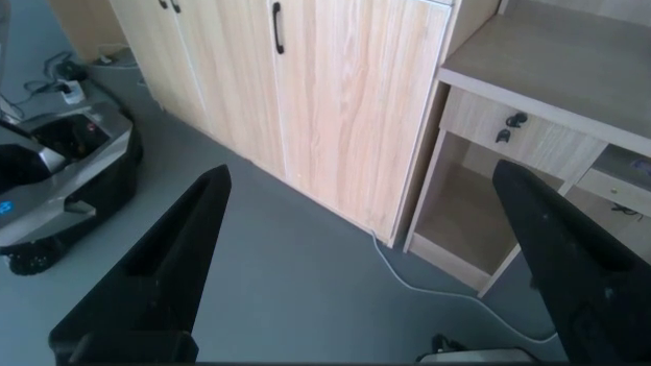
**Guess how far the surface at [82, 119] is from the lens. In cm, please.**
Depth: 108.5 cm.

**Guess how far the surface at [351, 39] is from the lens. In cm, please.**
Depth: 67.4 cm.

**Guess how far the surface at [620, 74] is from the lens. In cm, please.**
Depth: 59.9 cm.

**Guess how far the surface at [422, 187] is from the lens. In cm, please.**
Depth: 83.7 cm.

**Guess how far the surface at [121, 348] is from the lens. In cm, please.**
Depth: 6.6 cm.

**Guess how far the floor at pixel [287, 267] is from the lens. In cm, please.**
Depth: 99.0 cm.

